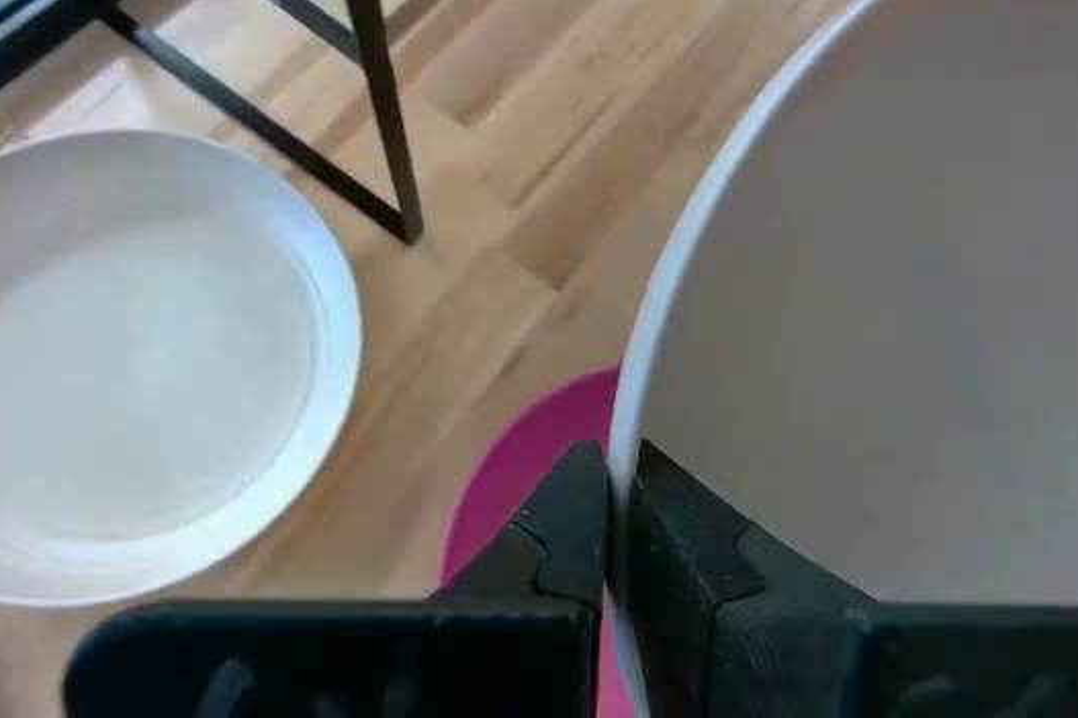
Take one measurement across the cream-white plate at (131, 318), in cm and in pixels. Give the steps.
True span ≈ 19.4 cm
Edges: (129, 131), (129, 594)
Apparent span = 594 − 131 = 463 px
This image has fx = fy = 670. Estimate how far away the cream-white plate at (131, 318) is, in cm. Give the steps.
Distance = focal length × true span / apparent span = 670 × 19.4 / 463 = 28.1 cm
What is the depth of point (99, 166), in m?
0.29
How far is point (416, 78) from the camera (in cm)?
35.5
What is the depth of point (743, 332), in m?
0.11
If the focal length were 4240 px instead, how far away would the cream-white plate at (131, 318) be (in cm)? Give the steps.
Distance = focal length × true span / apparent span = 4240 × 19.4 / 463 = 177.7 cm
